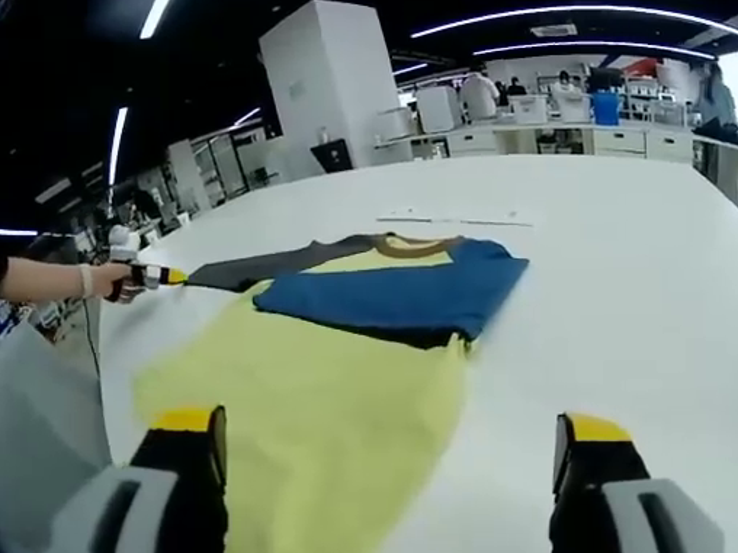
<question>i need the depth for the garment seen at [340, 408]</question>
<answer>212 mm</answer>
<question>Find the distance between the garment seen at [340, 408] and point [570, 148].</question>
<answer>4968 mm</answer>
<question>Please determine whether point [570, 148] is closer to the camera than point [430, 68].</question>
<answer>yep</answer>
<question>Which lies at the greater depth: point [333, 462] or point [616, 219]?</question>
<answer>point [616, 219]</answer>
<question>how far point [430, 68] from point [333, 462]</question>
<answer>6745 mm</answer>
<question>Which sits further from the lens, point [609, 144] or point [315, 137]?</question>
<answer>point [315, 137]</answer>
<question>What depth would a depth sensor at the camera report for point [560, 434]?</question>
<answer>85 mm</answer>
